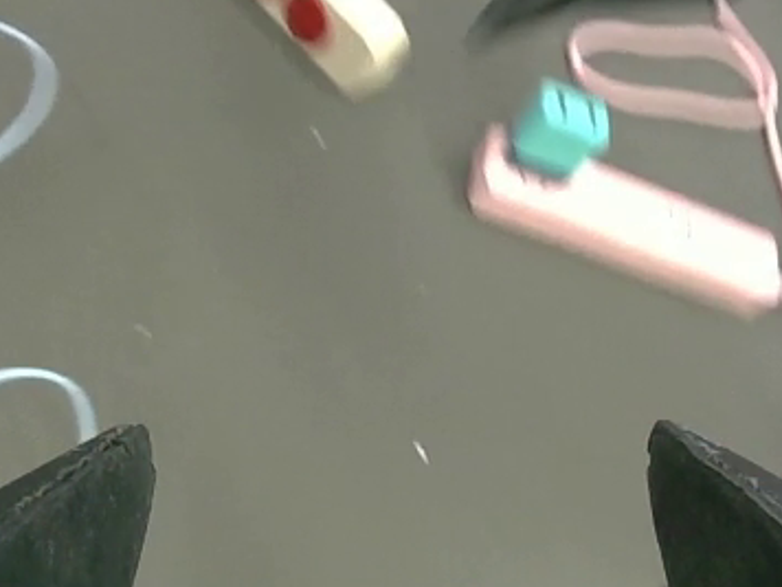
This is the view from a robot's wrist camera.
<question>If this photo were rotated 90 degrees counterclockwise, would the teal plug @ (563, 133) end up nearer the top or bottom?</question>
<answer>Top.</answer>
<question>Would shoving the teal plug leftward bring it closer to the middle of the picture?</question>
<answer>Yes.</answer>
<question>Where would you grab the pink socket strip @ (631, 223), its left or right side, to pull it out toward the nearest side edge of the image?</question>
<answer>Right.</answer>
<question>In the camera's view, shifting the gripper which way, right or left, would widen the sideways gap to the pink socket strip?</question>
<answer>Left.</answer>
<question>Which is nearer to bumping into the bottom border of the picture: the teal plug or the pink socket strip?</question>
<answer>The pink socket strip.</answer>
